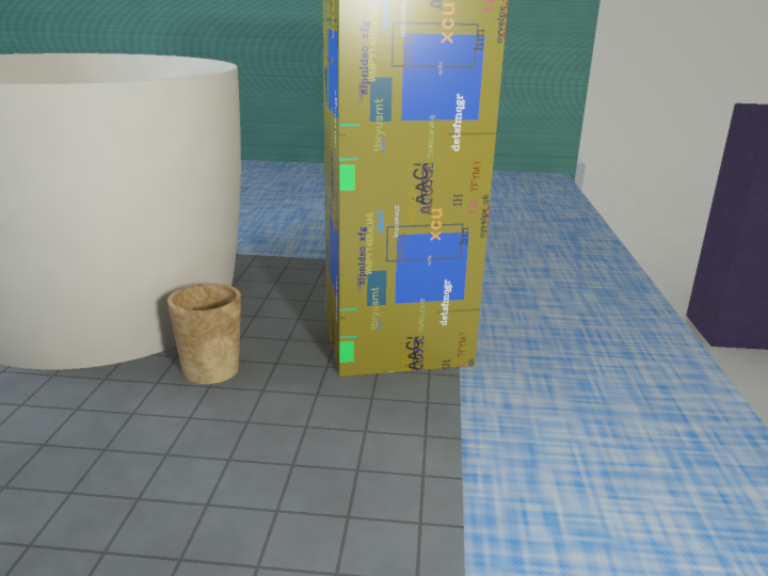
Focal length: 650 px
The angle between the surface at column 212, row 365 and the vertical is 5 deg.
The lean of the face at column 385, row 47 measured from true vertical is 0 deg.
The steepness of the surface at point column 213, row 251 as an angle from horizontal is 83 deg.
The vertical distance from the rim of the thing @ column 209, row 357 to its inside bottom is 5 centimeters.
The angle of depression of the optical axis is 23 deg.
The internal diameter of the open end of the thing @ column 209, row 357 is 4 centimeters.
